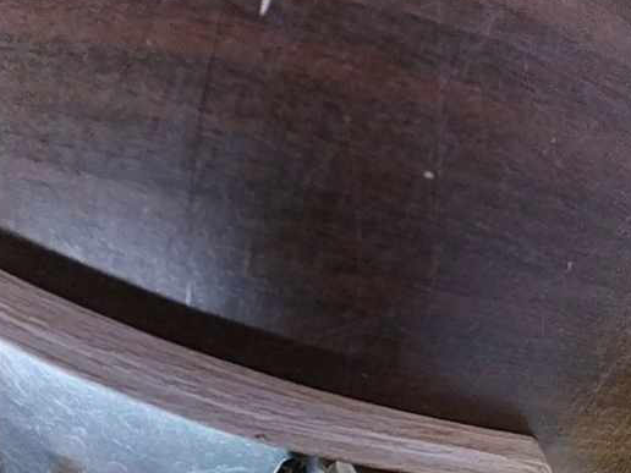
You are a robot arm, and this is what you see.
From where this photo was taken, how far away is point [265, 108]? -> It's 6.2 cm away.
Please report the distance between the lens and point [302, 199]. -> 6.8 cm from the camera.
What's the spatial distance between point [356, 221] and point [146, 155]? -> They're about 3.7 cm apart.
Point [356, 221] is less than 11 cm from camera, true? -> Yes
